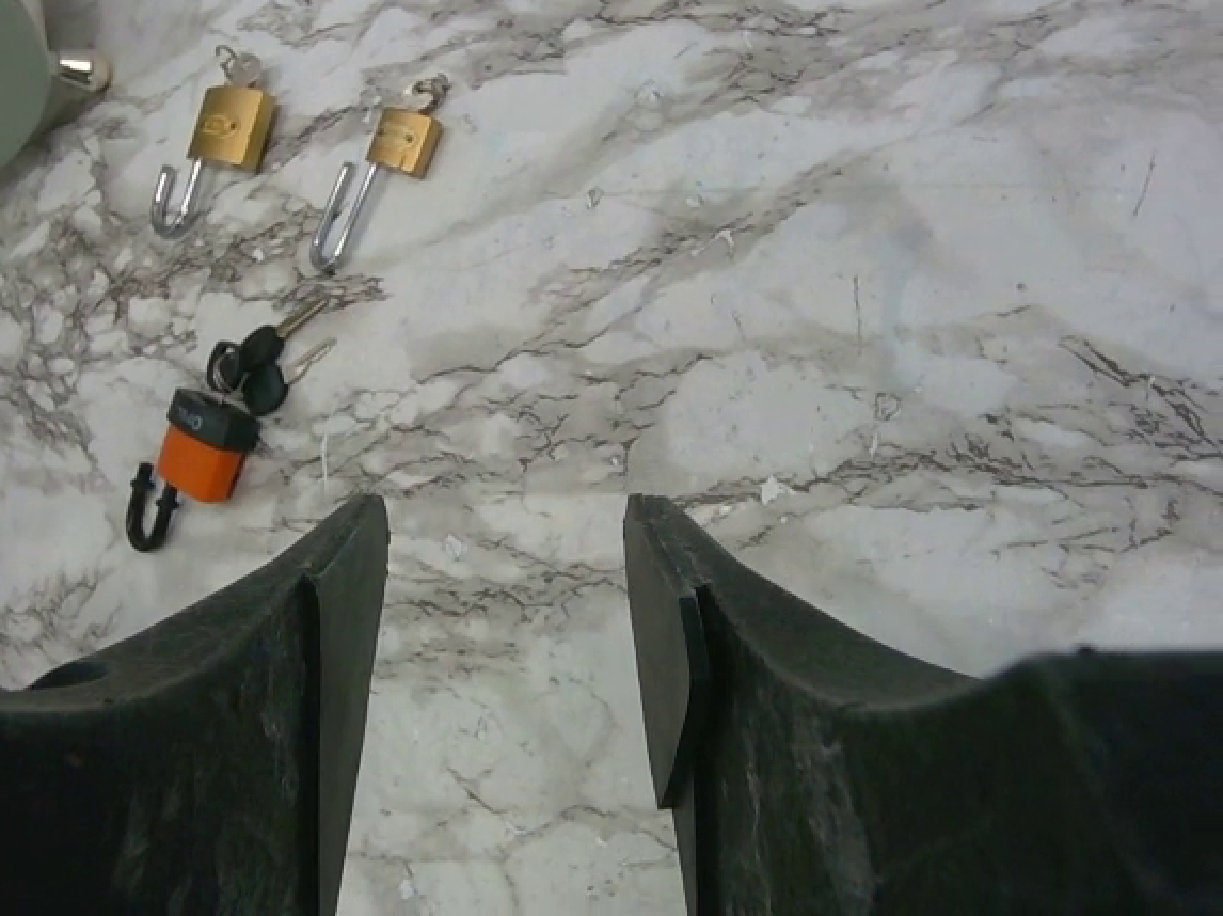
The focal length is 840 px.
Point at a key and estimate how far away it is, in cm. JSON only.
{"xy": [267, 383], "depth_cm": 38.4}
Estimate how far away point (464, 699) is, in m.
0.307
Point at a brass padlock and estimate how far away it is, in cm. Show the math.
Pixel: (237, 114)
Endpoints: (224, 162), (240, 89)
Span in the image = sqrt((240 - 224)^2 + (162 - 89)^2) = 75 px
Physical span: about 3.8 cm
Distance from the camera = focal length * physical span / span in the image = 840 * 3.8 / 75 = 42.6 cm
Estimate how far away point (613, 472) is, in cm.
29.7
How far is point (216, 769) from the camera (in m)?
0.068
